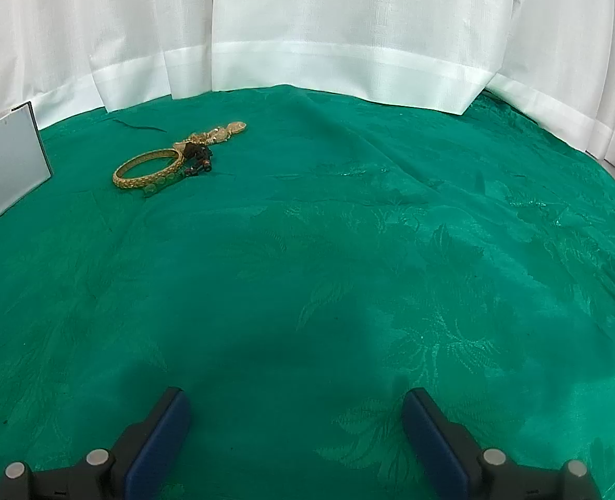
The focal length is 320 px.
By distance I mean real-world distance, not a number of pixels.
<question>Let me check the distance from pixel (234, 112) to pixel (411, 370). Round it.</question>
<answer>roughly 0.37 meters</answer>
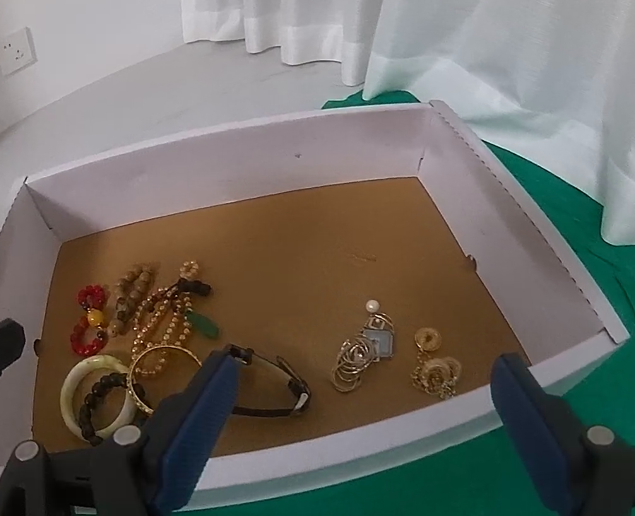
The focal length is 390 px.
<question>Let me check the distance from pixel (456, 171) to pixel (498, 58). Round it.</question>
<answer>roughly 0.22 meters</answer>
